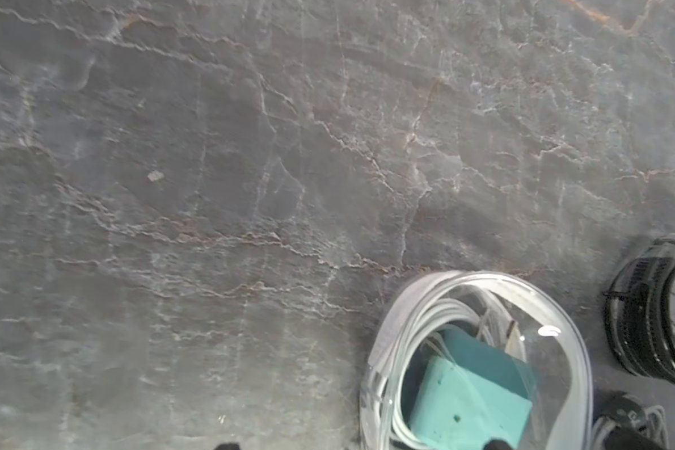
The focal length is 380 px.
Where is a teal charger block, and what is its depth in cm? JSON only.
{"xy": [467, 411], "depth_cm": 15.5}
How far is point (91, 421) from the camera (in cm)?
12.9
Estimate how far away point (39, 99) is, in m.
0.125
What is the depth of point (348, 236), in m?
0.171
